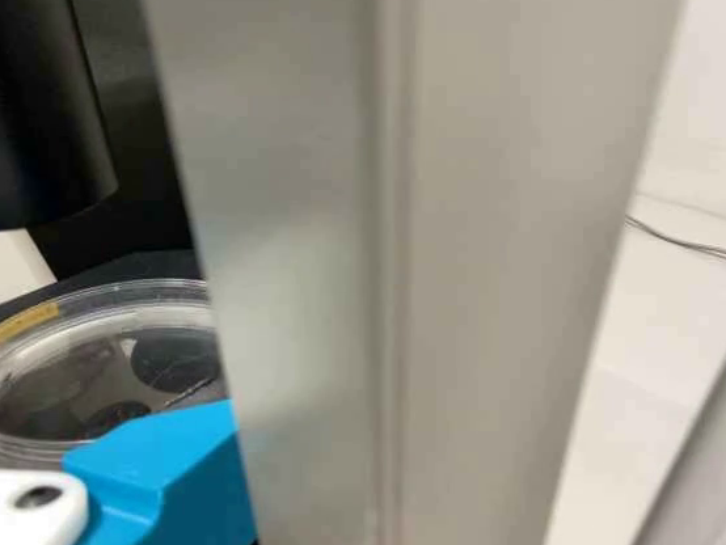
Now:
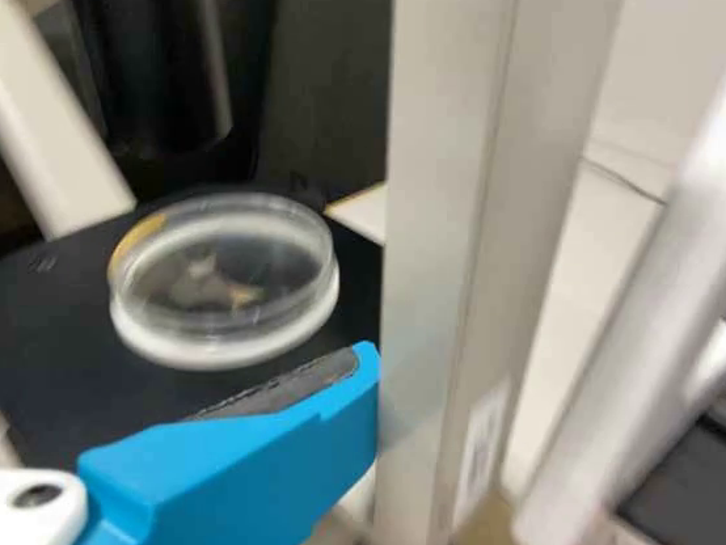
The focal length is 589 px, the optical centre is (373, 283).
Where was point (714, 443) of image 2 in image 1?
out of view
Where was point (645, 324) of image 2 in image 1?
out of view
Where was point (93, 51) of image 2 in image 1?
out of view
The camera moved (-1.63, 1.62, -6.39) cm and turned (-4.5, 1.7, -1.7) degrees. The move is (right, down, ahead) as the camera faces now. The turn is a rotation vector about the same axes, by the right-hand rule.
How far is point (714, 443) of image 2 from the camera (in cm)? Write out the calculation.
Same point in image 1: out of view, so can't triangulate
Depth by eye ≈ 23.0 cm
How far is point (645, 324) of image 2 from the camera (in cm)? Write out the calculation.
Same point in image 1: out of view, so can't triangulate
Depth by eye ≈ 15.6 cm
